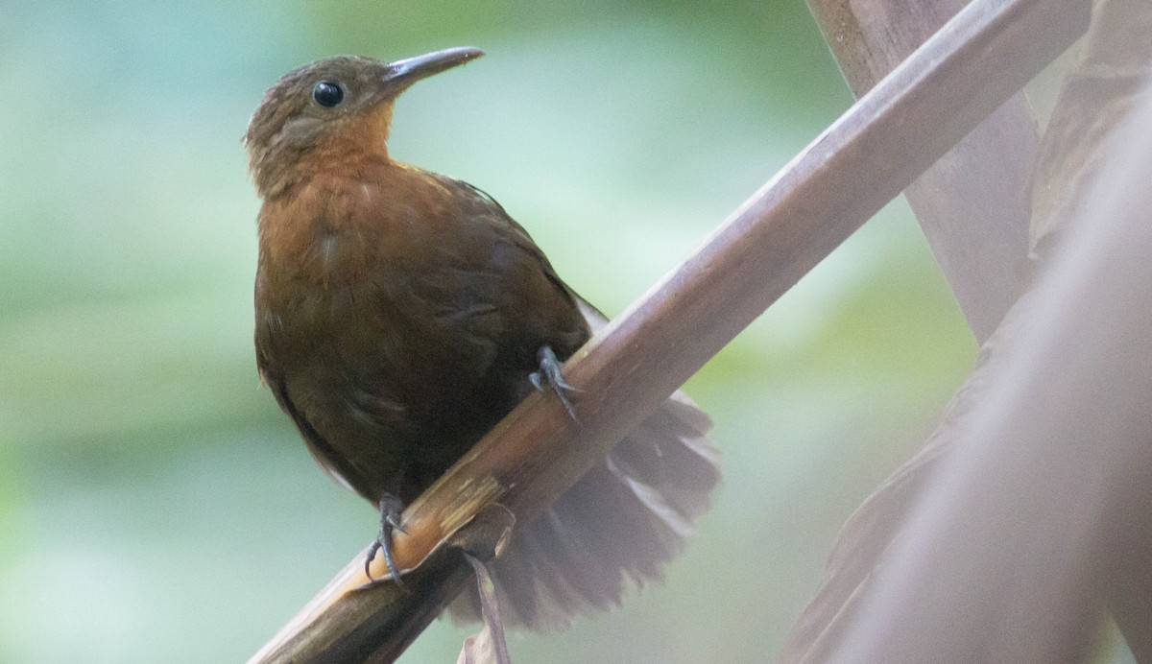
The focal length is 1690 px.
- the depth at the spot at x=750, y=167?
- Close to 52cm.
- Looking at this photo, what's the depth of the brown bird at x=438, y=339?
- 39cm.
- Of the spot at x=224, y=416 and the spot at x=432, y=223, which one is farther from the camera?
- That would be the spot at x=224, y=416.
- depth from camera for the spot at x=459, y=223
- Looks like 41cm.
